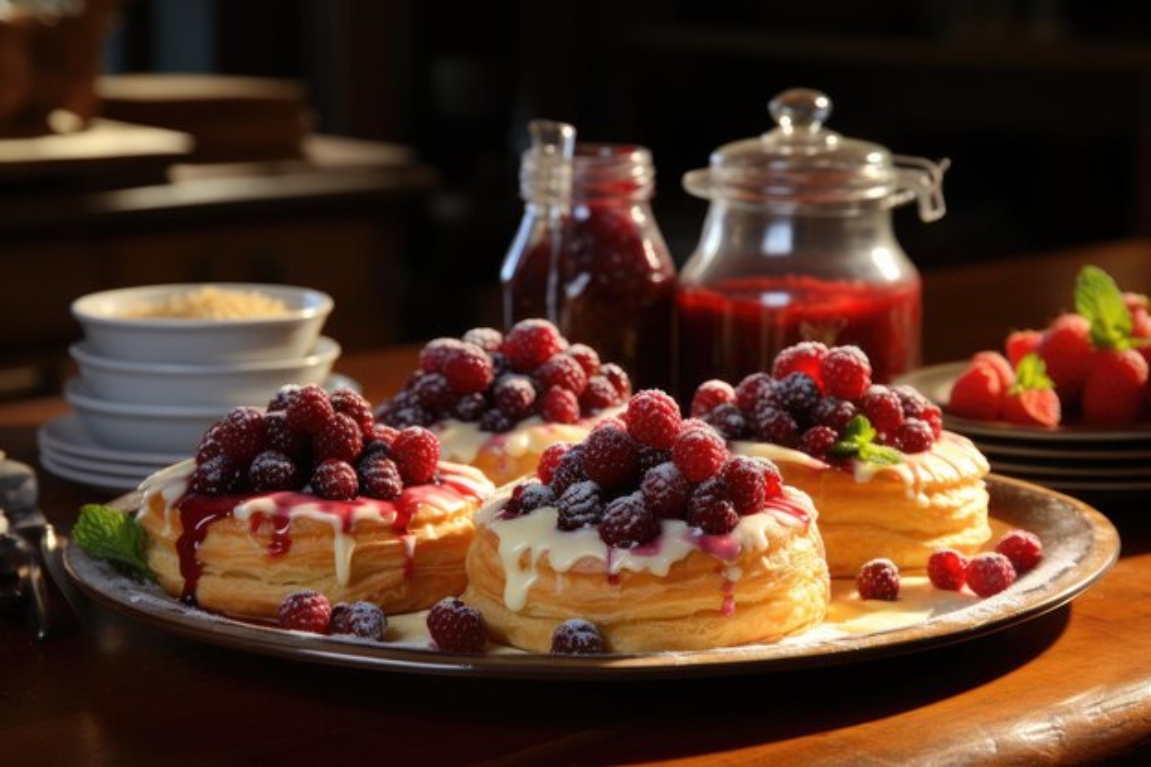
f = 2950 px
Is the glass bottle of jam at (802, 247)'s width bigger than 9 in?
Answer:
No
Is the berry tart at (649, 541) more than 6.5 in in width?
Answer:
No
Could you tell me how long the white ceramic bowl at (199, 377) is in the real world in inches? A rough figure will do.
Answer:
4
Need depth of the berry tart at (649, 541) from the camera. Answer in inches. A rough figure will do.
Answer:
34
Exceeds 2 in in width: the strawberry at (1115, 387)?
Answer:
No
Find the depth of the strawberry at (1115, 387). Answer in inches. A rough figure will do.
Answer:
43
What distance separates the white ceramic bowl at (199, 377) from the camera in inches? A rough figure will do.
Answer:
43
